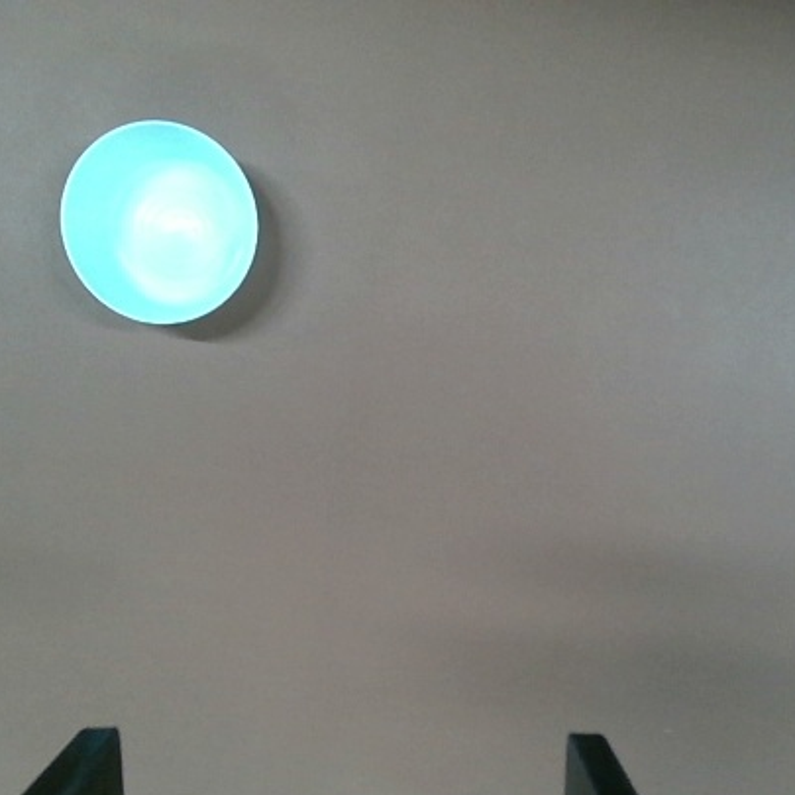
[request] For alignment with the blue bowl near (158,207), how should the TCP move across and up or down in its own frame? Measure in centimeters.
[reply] Left 14 centimeters, then up 19 centimeters.
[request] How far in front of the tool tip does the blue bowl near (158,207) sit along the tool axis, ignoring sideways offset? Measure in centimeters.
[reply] Approx. 36 centimeters.
